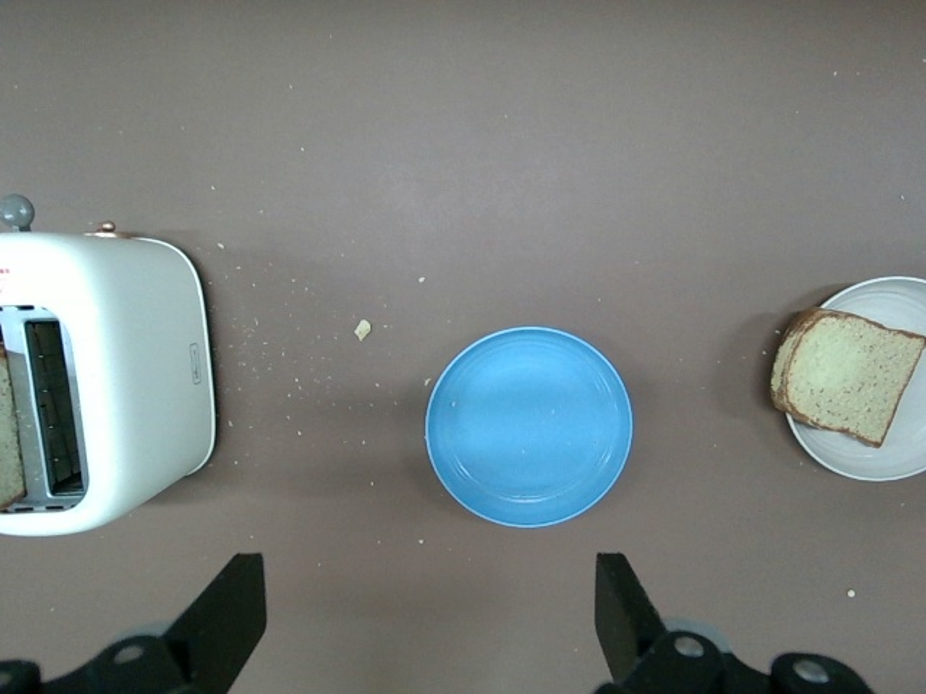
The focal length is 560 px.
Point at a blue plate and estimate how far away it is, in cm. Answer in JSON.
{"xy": [528, 422], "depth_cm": 55.6}
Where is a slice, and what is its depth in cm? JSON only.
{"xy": [844, 367], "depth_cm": 51.5}
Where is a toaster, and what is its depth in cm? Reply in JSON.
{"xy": [107, 369], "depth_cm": 39.6}
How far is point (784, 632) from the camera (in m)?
0.590
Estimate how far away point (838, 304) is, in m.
0.530
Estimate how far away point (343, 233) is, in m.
0.536
